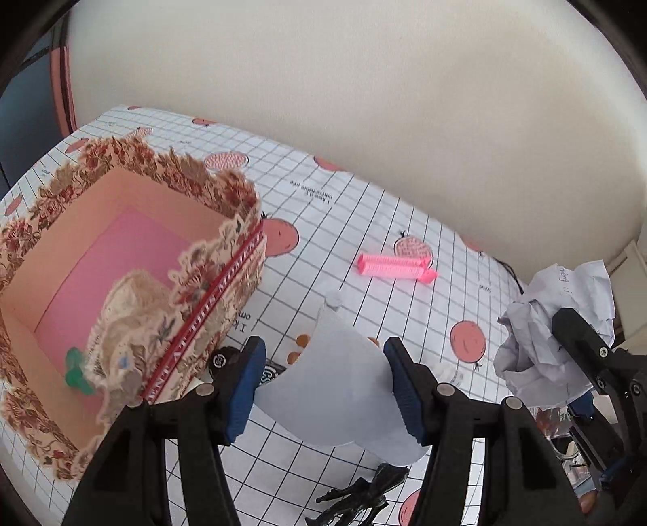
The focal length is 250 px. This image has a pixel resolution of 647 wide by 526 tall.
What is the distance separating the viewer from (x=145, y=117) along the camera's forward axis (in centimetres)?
38.0

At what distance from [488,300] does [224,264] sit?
0.380 metres

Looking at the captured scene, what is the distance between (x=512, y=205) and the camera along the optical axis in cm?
35.6

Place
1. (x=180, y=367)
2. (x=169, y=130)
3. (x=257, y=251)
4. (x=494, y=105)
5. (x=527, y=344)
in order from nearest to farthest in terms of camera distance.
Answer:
(x=527, y=344), (x=180, y=367), (x=257, y=251), (x=494, y=105), (x=169, y=130)

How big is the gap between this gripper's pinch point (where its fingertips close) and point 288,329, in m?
0.112

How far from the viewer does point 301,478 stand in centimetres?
16.4

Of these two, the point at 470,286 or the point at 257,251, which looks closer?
the point at 257,251

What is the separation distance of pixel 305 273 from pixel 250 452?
192mm

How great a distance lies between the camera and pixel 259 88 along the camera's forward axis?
0.381m

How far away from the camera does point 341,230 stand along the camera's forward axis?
322 millimetres

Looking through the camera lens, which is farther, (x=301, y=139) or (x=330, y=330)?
(x=301, y=139)

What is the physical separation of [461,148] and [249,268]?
395 mm

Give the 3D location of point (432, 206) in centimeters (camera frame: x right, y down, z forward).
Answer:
(21.9, -14.3, 44.6)

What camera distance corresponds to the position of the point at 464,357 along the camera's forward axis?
26.8cm

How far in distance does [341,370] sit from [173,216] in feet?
0.780

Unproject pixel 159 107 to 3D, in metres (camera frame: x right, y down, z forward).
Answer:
(-0.470, -0.494, 0.469)

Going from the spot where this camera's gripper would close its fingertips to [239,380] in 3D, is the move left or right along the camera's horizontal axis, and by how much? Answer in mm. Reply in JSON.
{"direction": "left", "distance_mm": 29}

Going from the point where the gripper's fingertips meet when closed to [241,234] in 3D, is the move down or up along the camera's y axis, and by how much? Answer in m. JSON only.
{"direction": "up", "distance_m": 0.064}

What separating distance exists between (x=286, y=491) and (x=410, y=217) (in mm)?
399

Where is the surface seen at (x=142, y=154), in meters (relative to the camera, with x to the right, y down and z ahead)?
(-0.176, -0.121, 0.172)

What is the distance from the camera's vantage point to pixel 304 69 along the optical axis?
328mm

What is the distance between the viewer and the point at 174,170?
17.4 cm

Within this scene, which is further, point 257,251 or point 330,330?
point 257,251

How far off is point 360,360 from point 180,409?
70 mm

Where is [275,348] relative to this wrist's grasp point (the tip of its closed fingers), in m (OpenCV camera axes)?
(-0.043, 0.031, 0.093)

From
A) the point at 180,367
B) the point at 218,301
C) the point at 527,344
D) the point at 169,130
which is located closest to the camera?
the point at 527,344

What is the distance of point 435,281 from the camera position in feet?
1.050
